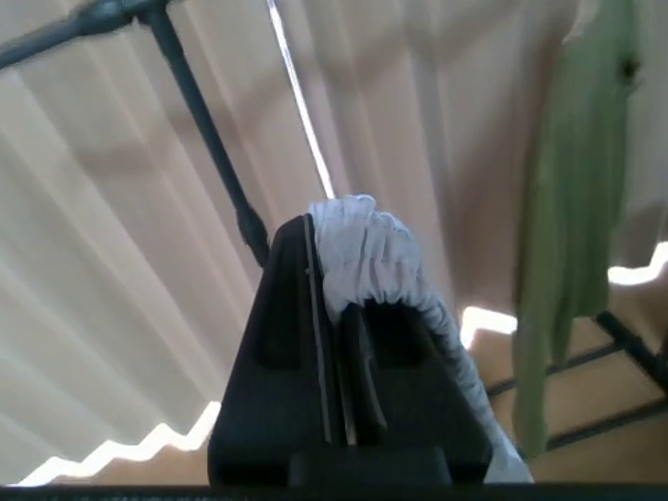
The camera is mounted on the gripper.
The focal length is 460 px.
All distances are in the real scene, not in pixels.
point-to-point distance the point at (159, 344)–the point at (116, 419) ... 34.0 centimetres
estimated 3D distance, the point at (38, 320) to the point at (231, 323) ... 44.1 centimetres
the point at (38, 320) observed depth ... 94.6 centimetres
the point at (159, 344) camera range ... 111.0 centimetres
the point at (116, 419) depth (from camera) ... 124.5 centimetres
